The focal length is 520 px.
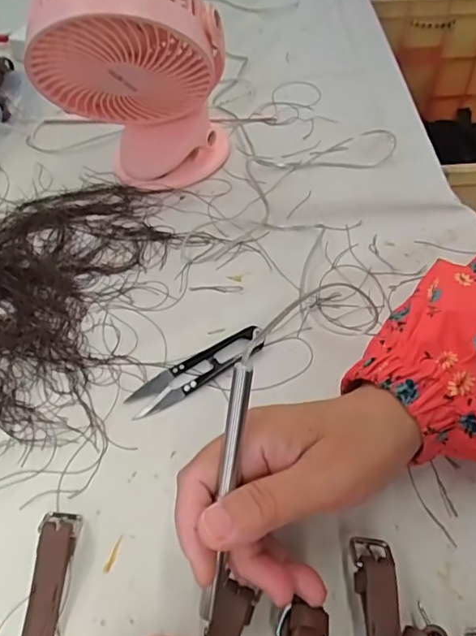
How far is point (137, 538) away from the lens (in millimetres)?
297

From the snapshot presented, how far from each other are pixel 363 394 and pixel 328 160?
27.7 centimetres

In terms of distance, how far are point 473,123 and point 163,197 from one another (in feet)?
5.118

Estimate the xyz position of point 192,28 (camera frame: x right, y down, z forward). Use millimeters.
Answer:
(-31, -195, 342)

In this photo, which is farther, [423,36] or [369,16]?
[423,36]

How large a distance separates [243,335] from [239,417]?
13.8 centimetres

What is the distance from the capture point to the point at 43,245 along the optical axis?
418mm

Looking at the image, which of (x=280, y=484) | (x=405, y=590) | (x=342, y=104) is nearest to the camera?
(x=280, y=484)

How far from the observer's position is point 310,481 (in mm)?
233

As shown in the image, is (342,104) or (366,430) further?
(342,104)

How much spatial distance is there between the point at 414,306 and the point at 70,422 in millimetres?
225

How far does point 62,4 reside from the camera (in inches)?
12.84

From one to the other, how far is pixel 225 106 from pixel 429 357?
36.5cm

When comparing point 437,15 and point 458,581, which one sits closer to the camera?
point 458,581

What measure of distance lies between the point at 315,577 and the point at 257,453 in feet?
0.223

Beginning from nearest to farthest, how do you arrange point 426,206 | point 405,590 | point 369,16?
point 405,590, point 426,206, point 369,16

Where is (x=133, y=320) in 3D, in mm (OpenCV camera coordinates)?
(-78, 2, 384)

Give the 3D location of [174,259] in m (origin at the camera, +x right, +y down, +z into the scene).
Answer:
(-0.051, -0.047, 0.419)

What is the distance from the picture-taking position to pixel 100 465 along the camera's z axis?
0.323 m

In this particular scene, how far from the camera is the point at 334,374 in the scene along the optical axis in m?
0.359

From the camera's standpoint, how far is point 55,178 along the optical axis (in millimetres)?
474

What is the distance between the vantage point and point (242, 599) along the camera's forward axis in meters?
0.261

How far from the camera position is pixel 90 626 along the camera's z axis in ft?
0.892
